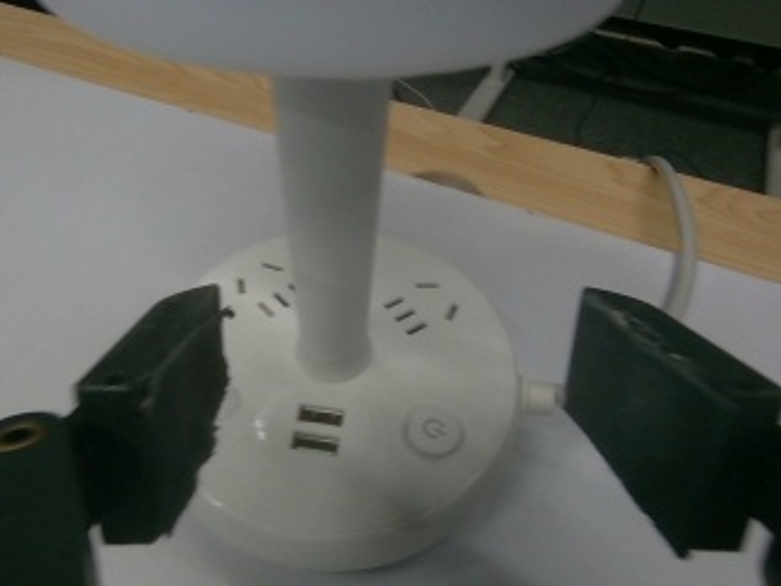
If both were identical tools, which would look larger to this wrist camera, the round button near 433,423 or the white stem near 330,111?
The white stem.
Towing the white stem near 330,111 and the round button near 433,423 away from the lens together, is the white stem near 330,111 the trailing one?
Yes.
